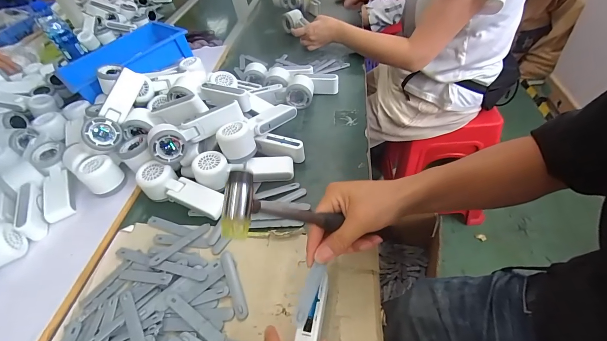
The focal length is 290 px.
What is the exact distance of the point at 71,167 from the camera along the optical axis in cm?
51.3

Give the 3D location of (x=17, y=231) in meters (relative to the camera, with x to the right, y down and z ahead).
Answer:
(-0.427, 0.091, 0.434)

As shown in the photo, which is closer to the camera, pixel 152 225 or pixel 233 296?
pixel 233 296

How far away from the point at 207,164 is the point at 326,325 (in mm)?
304

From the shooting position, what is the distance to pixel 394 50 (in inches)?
26.15

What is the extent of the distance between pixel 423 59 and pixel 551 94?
1.249 m

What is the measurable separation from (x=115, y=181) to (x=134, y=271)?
0.178m

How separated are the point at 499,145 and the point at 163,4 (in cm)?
156.5

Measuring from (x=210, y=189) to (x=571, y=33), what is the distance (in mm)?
1670

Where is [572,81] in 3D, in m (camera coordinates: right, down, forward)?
(1.253, -0.415, 1.358)

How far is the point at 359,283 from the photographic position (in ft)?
1.222

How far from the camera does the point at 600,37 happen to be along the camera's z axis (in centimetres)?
124.6

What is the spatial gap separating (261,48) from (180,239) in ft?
2.372

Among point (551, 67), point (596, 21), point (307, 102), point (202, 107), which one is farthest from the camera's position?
point (551, 67)

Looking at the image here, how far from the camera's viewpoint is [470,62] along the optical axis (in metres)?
0.703

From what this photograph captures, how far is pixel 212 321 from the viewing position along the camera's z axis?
361 millimetres

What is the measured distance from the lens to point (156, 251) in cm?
42.7

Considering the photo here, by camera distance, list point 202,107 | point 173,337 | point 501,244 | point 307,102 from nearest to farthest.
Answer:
point 173,337
point 202,107
point 307,102
point 501,244

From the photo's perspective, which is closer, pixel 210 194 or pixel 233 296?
pixel 233 296

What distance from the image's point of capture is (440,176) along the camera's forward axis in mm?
358

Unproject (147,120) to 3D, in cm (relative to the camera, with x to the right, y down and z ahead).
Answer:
(-28.6, -9.2, 53.6)

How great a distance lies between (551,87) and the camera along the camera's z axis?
57.73 inches

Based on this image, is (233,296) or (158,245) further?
(158,245)
